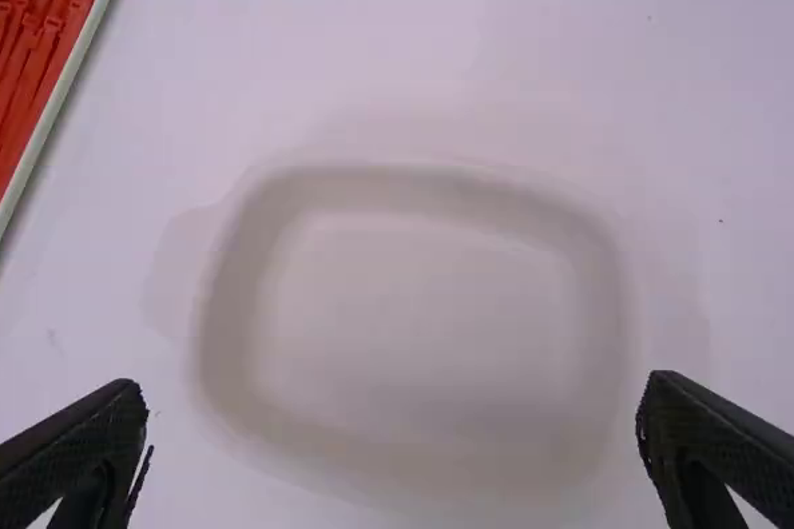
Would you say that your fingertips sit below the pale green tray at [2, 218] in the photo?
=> Yes.
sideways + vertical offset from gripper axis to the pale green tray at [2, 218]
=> Left 221mm; down 57mm.
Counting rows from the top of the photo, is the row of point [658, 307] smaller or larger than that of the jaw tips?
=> Smaller.
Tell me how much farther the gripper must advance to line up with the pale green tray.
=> 192mm.
